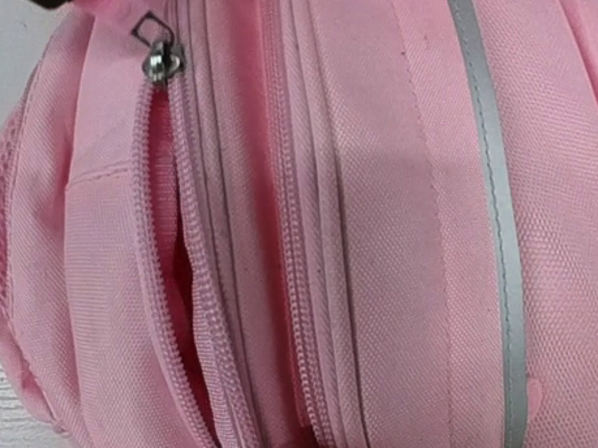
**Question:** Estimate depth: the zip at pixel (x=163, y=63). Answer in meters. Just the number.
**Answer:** 0.100

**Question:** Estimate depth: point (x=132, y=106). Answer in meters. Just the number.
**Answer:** 0.104

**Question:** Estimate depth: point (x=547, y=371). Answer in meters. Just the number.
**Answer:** 0.124

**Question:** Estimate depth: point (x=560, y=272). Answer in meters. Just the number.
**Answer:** 0.133

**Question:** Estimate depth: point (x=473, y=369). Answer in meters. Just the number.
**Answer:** 0.109

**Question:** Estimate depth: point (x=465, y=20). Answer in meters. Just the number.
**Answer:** 0.126

